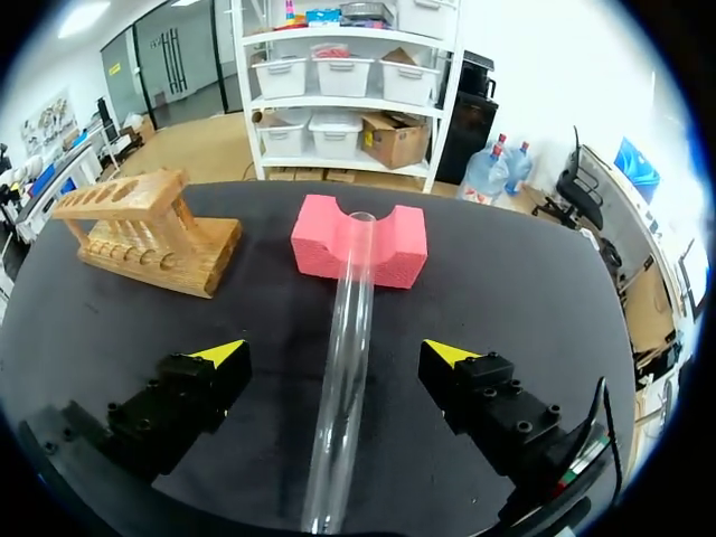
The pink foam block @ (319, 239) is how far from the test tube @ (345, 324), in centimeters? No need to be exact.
5 centimeters
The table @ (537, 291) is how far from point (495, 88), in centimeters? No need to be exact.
177 centimeters
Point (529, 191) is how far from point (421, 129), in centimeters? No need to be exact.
135 centimeters
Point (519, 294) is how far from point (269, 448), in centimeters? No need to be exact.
21 centimeters
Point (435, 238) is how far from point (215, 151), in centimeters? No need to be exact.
236 centimeters
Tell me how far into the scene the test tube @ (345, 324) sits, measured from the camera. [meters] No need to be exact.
Somewhere near 0.11 meters.
